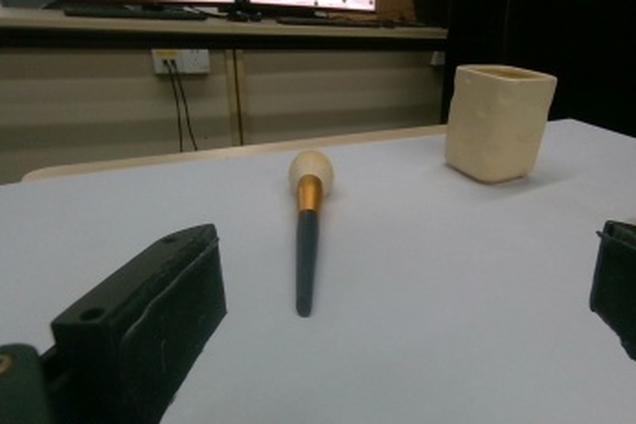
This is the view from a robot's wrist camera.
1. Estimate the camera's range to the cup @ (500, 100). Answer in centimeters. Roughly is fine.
38 cm.
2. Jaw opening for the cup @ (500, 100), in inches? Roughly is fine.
4 in.
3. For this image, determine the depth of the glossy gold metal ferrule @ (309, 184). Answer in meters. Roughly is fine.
0.33 m.
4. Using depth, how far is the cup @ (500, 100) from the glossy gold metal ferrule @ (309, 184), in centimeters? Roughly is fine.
20 cm.
